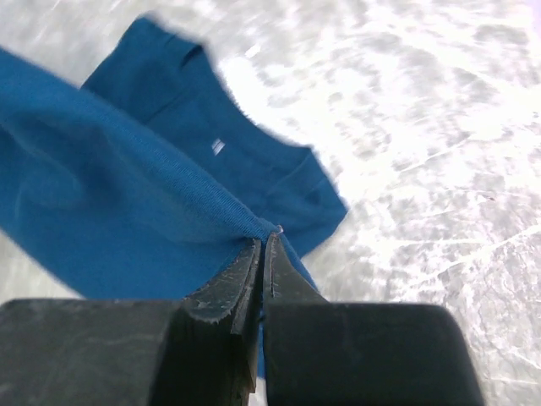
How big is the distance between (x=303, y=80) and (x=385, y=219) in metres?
0.146

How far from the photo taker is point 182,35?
0.978ft

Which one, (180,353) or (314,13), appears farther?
(314,13)

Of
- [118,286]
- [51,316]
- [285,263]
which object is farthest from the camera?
[118,286]

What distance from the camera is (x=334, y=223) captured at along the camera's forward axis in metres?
0.293

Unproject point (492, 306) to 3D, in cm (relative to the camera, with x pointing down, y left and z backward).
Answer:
(9.7, -19.8, -30.2)

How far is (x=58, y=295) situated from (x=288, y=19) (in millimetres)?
317

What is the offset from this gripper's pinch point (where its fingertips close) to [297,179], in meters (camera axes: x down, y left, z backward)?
(-0.037, -0.024, -0.143)

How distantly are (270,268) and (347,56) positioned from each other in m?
0.265

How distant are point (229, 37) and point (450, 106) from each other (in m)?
0.215

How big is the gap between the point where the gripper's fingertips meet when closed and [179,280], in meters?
0.074

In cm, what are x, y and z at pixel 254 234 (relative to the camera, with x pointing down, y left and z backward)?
(1.4, 1.0, -14.0)

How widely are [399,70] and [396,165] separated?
0.090 m

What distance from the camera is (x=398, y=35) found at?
0.311 metres

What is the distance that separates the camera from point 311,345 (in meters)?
0.031

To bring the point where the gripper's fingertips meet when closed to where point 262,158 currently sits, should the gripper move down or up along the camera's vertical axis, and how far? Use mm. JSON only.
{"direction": "up", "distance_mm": 56}

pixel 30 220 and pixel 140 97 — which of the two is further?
pixel 140 97

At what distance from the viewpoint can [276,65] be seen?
302 millimetres

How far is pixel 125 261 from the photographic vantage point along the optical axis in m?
0.207

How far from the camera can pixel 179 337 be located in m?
0.036

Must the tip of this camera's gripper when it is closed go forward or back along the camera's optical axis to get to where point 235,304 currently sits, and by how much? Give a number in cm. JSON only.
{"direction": "back", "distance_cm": 7.4}

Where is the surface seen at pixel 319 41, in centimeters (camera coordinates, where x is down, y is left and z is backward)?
(-14.8, -3.9, -30.6)

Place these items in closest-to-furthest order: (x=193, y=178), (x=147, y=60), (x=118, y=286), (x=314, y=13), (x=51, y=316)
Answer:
(x=51, y=316) < (x=193, y=178) < (x=118, y=286) < (x=147, y=60) < (x=314, y=13)

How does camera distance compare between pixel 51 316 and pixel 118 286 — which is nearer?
pixel 51 316

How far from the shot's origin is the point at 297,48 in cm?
30.4

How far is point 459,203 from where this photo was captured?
306 millimetres

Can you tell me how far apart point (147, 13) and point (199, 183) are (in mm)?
237
